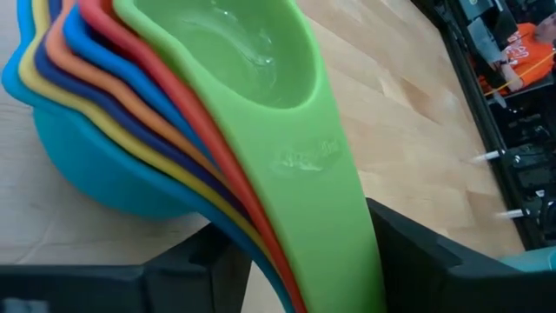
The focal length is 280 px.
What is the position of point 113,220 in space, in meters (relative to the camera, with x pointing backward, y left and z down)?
(-0.102, 0.061, 0.022)

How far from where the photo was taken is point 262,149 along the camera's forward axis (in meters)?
0.065

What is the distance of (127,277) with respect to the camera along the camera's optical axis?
0.035m

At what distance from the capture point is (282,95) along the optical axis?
7.9 cm

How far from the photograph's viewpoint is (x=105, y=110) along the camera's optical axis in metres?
0.068

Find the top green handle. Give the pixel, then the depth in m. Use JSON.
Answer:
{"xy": [352, 218], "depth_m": 0.075}

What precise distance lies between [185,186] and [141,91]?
0.081 ft

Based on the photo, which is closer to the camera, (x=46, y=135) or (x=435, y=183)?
(x=46, y=135)

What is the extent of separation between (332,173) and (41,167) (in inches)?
3.76

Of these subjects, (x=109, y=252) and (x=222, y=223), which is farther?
(x=109, y=252)

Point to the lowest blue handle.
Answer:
(261,264)

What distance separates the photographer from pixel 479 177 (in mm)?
438

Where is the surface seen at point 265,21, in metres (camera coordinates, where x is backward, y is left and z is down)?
(-0.083, 0.004, -0.041)

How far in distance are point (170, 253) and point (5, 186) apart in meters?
0.065

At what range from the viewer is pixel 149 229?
0.109 metres

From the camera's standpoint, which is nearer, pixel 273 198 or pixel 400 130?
pixel 273 198

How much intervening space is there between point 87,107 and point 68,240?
51 millimetres

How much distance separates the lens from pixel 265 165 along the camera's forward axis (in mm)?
64

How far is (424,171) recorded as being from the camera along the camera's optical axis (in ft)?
1.000
